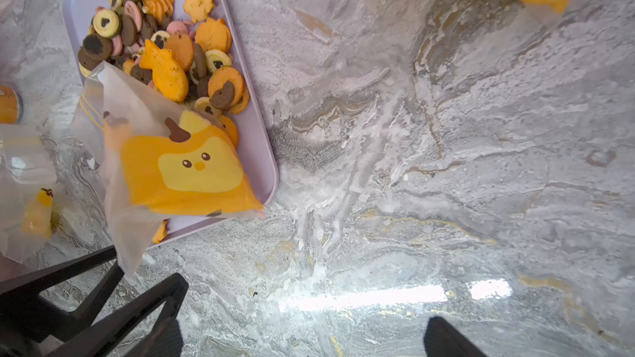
how far till the fingertips are even with the ziploc bag at (182,167)
[cm] Tell me briefly.
Answer: Approximately 12.4 centimeters.
For alignment with the ziploc bag at (182,167), how should the TCP move across and up or down in its own frame? [cm] Tell me briefly.
Answer: Translate 9.6 centimeters left and 1.3 centimeters up.
